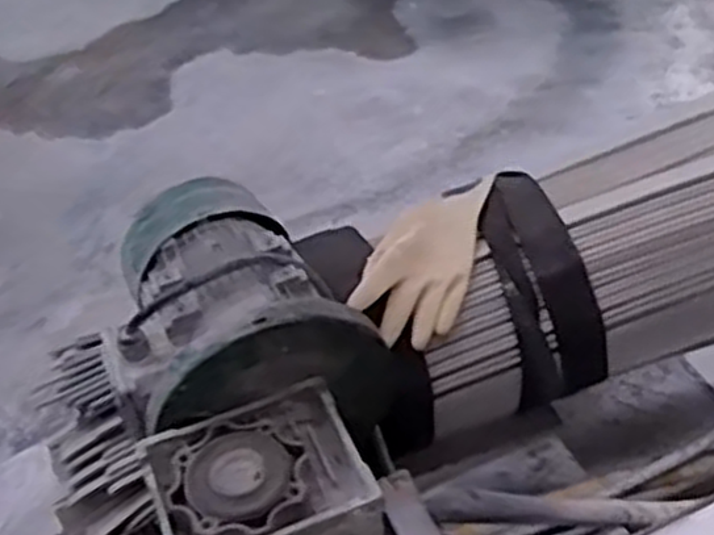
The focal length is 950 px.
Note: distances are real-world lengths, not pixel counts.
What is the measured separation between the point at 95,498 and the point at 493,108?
1.395 m

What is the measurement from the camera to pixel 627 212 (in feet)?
3.136

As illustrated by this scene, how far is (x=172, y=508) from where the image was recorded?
63.2 centimetres

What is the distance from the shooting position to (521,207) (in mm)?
962

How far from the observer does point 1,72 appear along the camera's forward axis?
6.548 feet

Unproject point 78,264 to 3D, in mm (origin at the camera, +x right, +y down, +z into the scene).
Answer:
(-498, -5, 1749)

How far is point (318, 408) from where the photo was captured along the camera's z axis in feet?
2.280

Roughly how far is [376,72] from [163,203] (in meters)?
1.375

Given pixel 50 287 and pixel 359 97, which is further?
pixel 359 97

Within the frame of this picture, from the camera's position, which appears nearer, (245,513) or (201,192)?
(245,513)

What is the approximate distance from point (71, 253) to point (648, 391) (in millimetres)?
1070

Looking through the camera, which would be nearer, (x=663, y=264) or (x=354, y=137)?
(x=663, y=264)

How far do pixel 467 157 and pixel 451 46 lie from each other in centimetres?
38.1

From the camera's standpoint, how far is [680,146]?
0.985 meters

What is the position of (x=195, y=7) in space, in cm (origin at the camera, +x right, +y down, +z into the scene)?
(-36.3, -58.8, 218.6)

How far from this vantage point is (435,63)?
213.4cm

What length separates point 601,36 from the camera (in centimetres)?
218.6

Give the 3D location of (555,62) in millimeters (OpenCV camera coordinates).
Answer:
(449, -464, 2136)

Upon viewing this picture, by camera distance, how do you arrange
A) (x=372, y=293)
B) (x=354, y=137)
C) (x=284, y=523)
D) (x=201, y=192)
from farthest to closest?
(x=354, y=137), (x=372, y=293), (x=201, y=192), (x=284, y=523)

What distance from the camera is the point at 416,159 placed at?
75.97 inches

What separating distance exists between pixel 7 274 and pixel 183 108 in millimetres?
473

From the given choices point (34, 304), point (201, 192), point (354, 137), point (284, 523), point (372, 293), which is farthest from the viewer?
point (354, 137)

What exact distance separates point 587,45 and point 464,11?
298 mm
